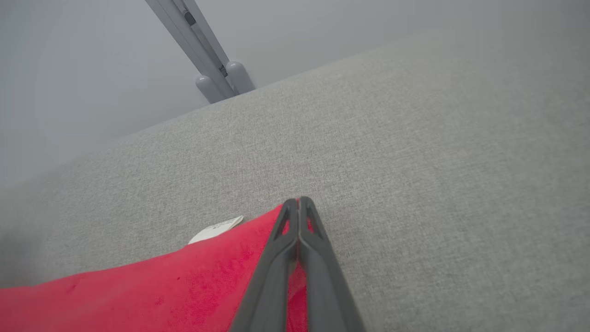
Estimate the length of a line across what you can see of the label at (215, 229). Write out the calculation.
True span ≈ 4.3 cm
Opposite edges: (190, 239), (243, 220)
Span in the image = √((243 - 190)² + (239 - 220)²) = 56 px
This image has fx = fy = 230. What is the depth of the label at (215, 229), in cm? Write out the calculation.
Distance from the camera = focal length · true span / span in the image = 230 · 4.3 / 56 = 17.7 cm
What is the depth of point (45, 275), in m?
0.198
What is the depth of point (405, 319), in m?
0.114
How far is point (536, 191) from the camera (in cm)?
12.4
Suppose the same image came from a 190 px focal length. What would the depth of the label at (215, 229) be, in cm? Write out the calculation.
Distance from the camera = focal length · true span / span in the image = 190 · 4.3 / 56 = 14.6 cm
